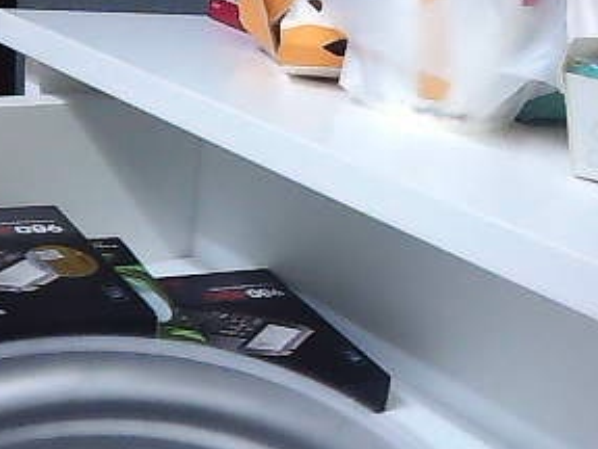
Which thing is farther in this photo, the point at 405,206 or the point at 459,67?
the point at 459,67

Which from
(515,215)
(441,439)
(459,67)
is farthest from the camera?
(441,439)

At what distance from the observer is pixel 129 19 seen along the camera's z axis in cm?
59.2

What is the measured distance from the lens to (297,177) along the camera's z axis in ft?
1.27

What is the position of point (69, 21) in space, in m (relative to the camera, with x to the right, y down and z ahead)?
(-0.131, -0.114, 0.552)

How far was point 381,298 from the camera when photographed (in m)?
0.53

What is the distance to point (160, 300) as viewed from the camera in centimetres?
45.7

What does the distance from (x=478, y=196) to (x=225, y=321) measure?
210mm

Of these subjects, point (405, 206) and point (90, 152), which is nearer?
point (405, 206)

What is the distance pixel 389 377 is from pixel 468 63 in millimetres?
167

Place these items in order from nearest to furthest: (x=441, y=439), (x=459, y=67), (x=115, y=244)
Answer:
(x=459, y=67)
(x=441, y=439)
(x=115, y=244)

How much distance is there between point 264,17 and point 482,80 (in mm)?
131

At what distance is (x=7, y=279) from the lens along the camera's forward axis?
415 mm

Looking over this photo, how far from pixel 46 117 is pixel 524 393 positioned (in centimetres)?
30.4

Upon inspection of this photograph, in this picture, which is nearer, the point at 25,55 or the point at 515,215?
the point at 515,215

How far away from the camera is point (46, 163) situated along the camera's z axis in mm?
552

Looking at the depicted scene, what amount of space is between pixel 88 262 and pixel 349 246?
0.538 feet

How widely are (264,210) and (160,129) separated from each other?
0.08 m

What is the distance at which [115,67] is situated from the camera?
0.47 m

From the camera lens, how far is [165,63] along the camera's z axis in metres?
0.48

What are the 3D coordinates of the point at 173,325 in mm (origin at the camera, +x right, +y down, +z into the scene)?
(-60, 48, 448)

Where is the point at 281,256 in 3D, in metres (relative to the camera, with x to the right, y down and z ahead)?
(-0.011, 0.020, 0.589)

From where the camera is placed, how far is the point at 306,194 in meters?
0.57
